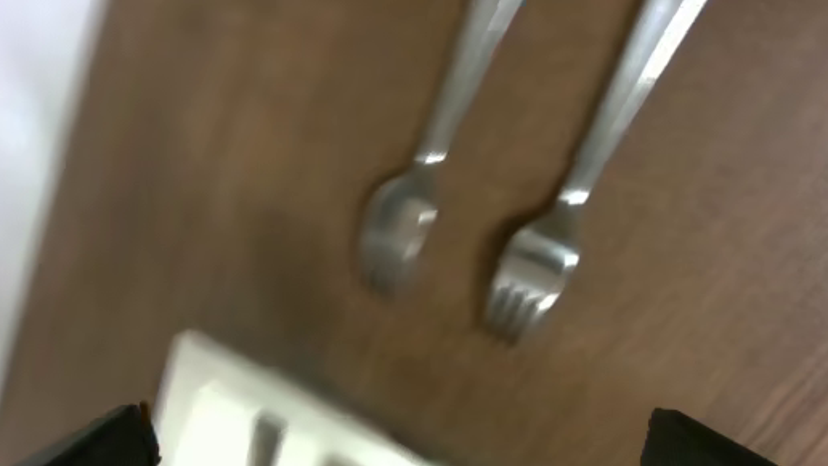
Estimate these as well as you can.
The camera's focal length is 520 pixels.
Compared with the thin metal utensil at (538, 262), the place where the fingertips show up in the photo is lower.
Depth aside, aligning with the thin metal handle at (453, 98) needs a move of 3 cm to the right and 3 cm up.
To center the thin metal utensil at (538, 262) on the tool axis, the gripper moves 6 cm to the right and 3 cm down.
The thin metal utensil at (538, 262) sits 15 cm from the gripper's fingertips.
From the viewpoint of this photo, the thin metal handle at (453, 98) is 24 cm away.
